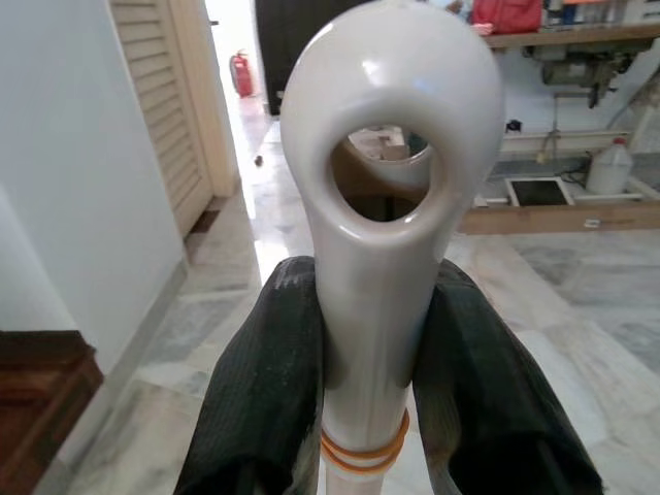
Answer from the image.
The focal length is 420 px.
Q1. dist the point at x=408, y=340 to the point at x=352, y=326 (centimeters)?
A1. Straight-line distance, the point at x=408, y=340 to the point at x=352, y=326: 1.2 cm.

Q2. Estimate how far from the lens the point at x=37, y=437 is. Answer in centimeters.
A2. Relative to the camera, the point at x=37, y=437 sits at a depth of 80.6 cm.

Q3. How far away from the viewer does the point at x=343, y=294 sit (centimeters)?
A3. From the viewpoint of this photo, the point at x=343, y=294 is 6.9 cm away.

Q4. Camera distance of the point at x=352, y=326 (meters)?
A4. In camera coordinates, the point at x=352, y=326 has a depth of 0.073 m.

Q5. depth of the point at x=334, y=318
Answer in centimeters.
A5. From where the picture was taken, the point at x=334, y=318 is about 7.4 cm away.

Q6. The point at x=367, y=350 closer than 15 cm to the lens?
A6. Yes.

